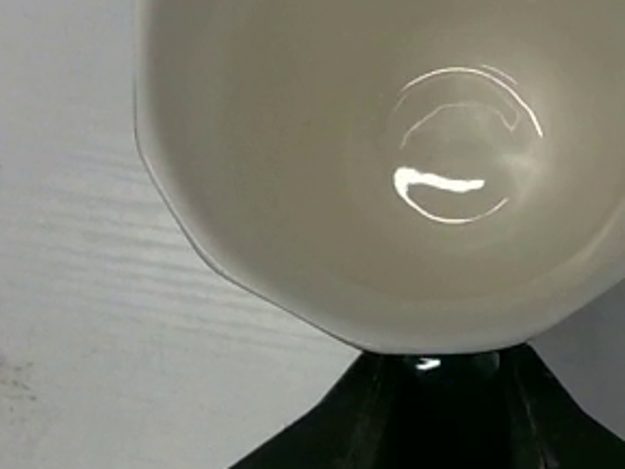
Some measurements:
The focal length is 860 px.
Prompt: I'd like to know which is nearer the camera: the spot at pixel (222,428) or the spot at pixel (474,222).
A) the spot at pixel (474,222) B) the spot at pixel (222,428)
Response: A

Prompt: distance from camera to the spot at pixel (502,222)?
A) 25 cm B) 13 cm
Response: B

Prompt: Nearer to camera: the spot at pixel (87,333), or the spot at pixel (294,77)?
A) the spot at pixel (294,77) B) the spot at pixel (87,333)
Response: A

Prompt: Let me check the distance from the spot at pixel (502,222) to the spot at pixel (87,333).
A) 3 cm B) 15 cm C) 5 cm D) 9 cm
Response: B

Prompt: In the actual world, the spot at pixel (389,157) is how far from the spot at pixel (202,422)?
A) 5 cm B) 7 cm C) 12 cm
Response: C

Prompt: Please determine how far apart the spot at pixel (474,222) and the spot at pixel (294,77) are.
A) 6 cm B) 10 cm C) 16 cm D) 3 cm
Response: D

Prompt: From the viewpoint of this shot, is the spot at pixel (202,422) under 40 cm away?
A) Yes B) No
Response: A

